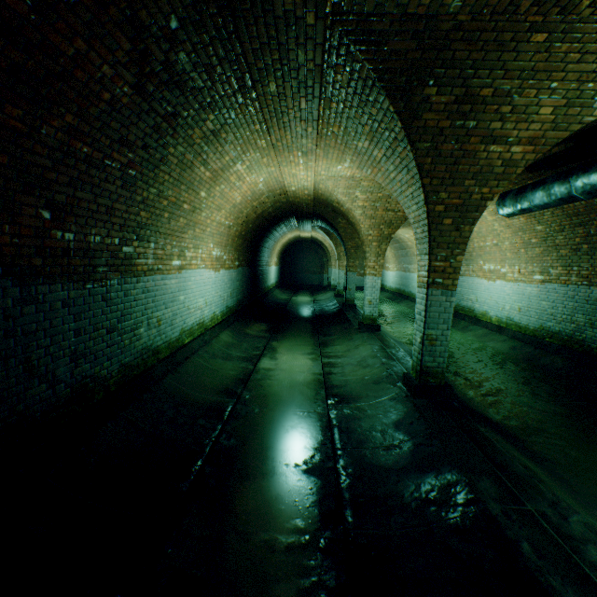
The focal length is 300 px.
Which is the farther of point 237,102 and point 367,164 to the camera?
point 367,164

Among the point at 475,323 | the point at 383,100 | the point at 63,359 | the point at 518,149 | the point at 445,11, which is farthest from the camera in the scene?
the point at 475,323

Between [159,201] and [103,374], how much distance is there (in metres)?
2.71

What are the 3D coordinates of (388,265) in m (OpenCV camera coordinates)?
(7.78, -2.86, 25.81)

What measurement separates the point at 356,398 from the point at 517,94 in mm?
4871

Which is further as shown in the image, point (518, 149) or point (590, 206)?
point (590, 206)

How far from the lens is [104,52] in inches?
102

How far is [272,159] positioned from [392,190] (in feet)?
8.93

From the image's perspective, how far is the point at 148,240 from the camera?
4.81 metres

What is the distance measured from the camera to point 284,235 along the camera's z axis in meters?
19.9

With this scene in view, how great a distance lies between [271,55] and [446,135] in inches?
91.2

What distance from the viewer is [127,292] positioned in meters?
4.39

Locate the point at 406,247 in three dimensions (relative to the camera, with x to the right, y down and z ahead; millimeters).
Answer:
(7213, -3404, 19984)

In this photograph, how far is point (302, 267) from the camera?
29844 mm

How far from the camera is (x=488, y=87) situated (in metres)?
3.30

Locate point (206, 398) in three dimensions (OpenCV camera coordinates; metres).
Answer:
(-1.62, 1.77, 5.27)

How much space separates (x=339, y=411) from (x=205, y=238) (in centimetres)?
504

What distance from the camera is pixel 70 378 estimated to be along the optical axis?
3414mm

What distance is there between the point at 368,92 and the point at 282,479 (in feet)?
15.6

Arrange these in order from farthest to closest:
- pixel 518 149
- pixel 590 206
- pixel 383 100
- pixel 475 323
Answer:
pixel 475 323 > pixel 590 206 > pixel 518 149 > pixel 383 100

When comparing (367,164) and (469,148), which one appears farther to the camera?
(367,164)

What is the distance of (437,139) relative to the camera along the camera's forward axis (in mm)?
3848

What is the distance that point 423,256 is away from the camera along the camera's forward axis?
193 inches
